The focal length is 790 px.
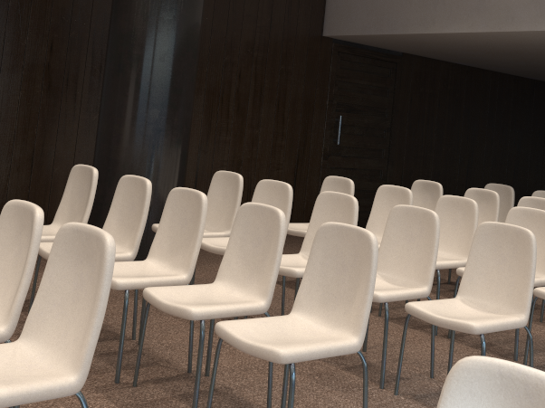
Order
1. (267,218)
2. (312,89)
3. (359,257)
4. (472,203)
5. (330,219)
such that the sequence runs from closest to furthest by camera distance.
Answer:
1. (359,257)
2. (267,218)
3. (330,219)
4. (472,203)
5. (312,89)

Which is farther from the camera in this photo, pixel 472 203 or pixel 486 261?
pixel 472 203

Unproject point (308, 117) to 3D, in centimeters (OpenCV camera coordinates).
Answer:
(45, -109, 995)

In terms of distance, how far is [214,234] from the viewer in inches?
229

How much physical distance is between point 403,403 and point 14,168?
4822 millimetres

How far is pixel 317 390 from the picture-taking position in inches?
165

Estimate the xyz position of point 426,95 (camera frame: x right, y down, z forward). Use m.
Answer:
(2.24, -1.56, 11.41)

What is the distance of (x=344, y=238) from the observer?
11.5 ft

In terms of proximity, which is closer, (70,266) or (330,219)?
(70,266)

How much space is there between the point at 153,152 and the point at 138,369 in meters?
2.85

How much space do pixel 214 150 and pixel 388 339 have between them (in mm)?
4290

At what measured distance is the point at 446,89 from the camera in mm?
11682

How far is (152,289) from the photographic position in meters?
3.84

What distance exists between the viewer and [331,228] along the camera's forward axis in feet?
11.7

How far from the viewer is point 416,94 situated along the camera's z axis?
36.9ft

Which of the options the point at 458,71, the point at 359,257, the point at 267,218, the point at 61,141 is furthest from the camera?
the point at 458,71

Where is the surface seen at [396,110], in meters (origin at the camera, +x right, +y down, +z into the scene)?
(1.74, -1.29, 11.01)

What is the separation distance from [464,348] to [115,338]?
2190 millimetres

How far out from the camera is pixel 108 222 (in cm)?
497

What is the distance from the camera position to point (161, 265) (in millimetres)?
4425

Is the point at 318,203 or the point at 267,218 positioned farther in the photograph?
the point at 318,203

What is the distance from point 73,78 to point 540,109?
859cm

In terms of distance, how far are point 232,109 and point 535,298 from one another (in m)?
4.94
